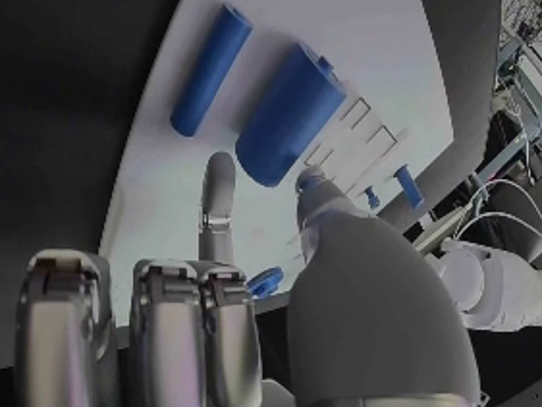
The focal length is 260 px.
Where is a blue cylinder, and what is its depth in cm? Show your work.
Location: (230, 31)
Edge pixels: (180, 131), (239, 12)
Size in the image = √((239 − 180)² + (131 − 12)²) = 133 px
Real size ≈ 4.8 cm
Distance from the camera = focal length × real size / size in the image = 260 × 4.8 / 133 = 9.4 cm
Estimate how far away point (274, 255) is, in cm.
32.8
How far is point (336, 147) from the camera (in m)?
0.18
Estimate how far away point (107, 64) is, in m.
0.09
